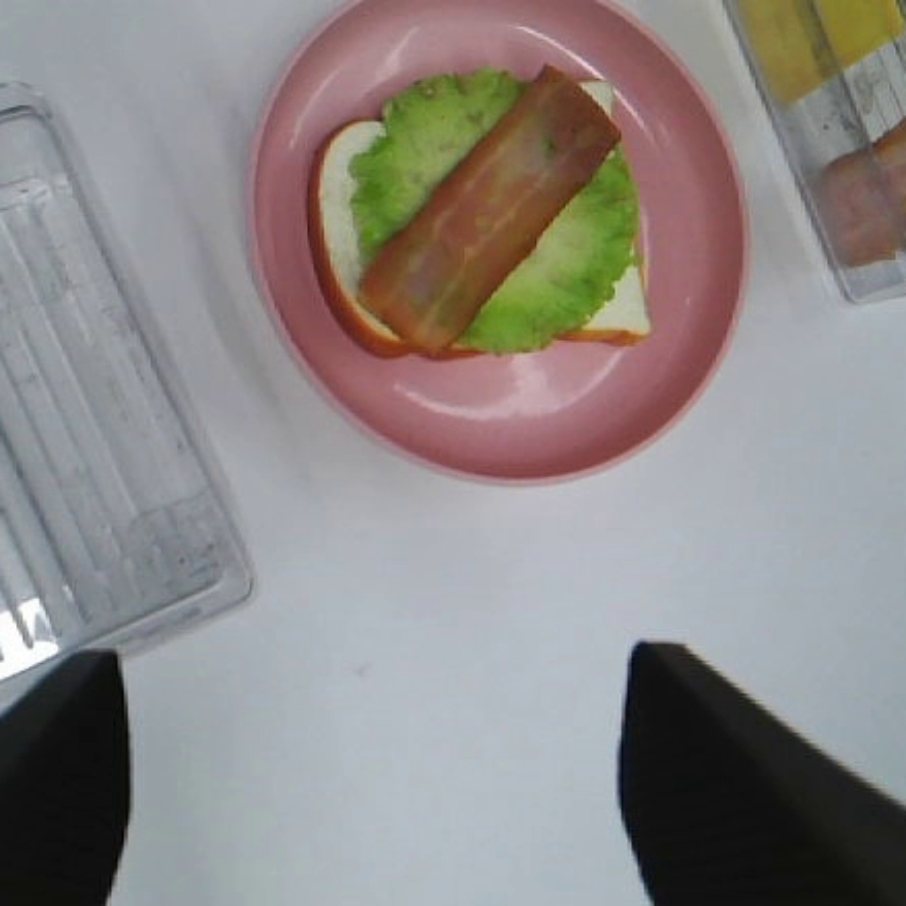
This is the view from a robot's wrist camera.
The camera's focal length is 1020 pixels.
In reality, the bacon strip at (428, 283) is 43mm wide.
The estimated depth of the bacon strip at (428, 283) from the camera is 386mm.
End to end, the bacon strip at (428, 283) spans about 122mm.
